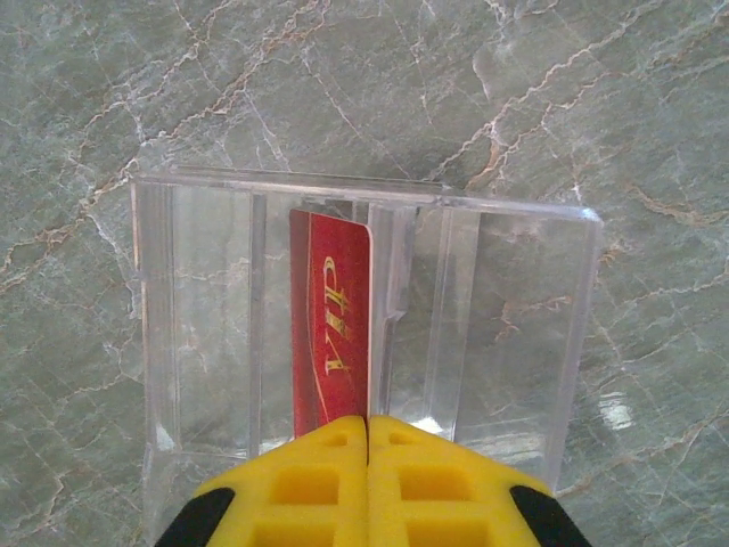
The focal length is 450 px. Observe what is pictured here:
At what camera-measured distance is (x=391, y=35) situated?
0.14 metres

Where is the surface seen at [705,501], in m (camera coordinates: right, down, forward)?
(0.116, 0.080, 0.152)

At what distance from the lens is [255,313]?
0.16 metres

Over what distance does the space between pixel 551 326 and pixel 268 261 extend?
97mm

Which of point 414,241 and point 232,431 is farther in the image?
point 232,431

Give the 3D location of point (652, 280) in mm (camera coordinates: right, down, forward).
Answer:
(89, 4, 140)

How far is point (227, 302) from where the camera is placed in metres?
0.16

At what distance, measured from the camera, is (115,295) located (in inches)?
6.33

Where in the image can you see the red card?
(329, 332)

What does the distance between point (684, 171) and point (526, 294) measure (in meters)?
0.06

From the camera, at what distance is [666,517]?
0.507 ft

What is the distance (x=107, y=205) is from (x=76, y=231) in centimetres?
1.6

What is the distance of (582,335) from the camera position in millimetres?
145

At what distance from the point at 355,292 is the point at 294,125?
7.4cm

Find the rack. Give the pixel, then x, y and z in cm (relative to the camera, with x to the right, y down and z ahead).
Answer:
(514,332), at (4.8, 2.1, 14.7)

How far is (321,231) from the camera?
0.365 feet

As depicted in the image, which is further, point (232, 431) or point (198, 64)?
point (232, 431)

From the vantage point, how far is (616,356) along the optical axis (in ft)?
0.48
